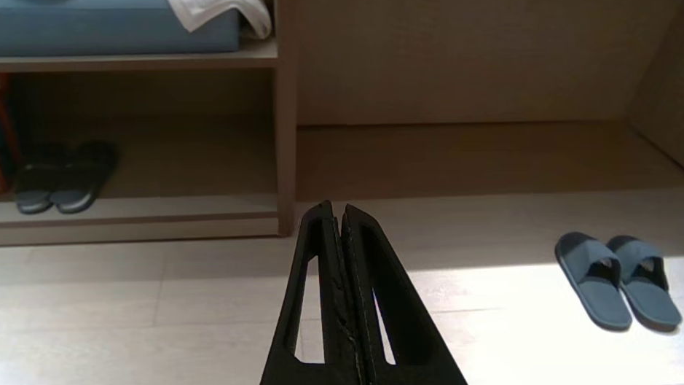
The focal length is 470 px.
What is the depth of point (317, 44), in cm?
136.1
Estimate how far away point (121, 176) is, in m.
1.176
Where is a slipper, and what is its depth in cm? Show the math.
Position in the image: (589, 264)
Edge pixels: (572, 232), (626, 328)
Size in pixels = √((626 − 572)² + (328 − 232)²) = 110 px
True size ≈ 24.9 cm
Distance from the camera = focal length × true size / size in pixels = 470 × 24.9 / 110 = 106.4 cm
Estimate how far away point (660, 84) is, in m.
1.431
